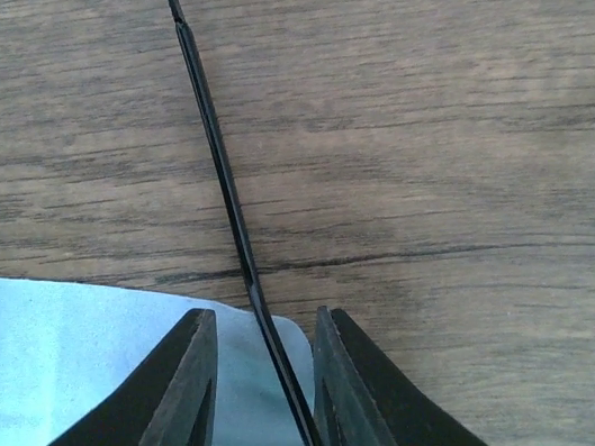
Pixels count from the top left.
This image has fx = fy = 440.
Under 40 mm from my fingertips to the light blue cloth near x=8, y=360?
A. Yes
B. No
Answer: B.
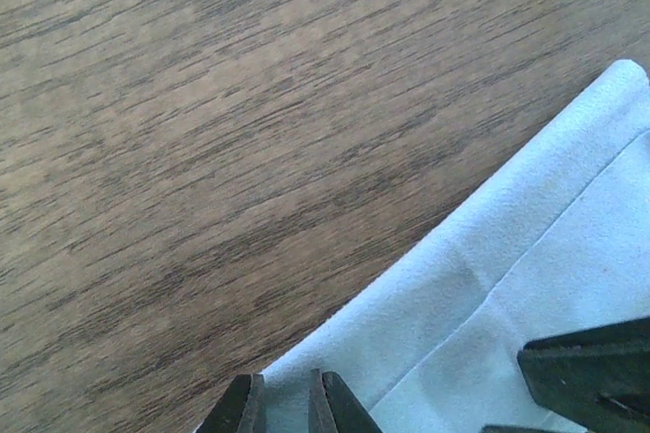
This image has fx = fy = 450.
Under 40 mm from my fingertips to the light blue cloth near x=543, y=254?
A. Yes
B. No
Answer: B.
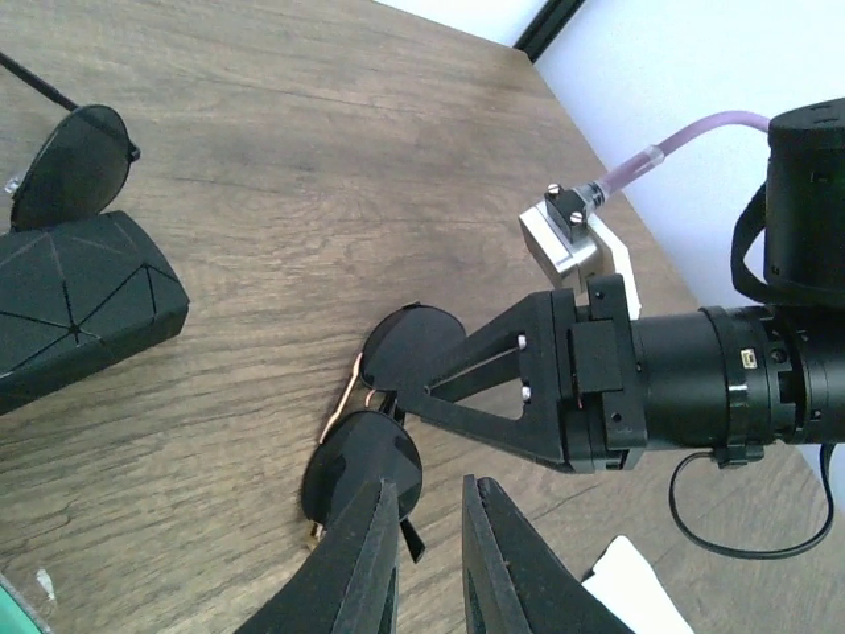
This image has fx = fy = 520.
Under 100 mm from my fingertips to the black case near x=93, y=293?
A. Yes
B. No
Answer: B.
